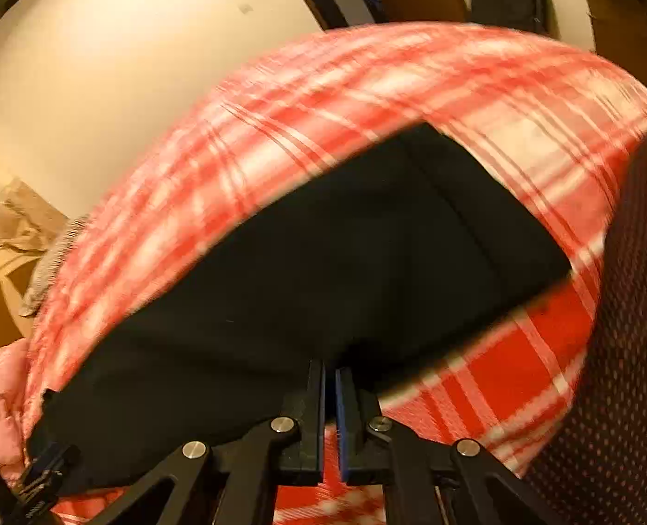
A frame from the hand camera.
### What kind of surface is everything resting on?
It's a surface covered with a plaid cloth, likely a bed.

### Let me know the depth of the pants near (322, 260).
The pants near (322, 260) sits about 16.0 centimeters away.

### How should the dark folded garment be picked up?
Pinch an edge gently and lift slowly.

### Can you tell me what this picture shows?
A black gripper is reaching toward a folded piece of black clothing, which looks like a pair of pants, lying on a red and white plaid cloth.

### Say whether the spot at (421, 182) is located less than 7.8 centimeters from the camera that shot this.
No.

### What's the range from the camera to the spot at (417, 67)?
27.9 centimeters or so.

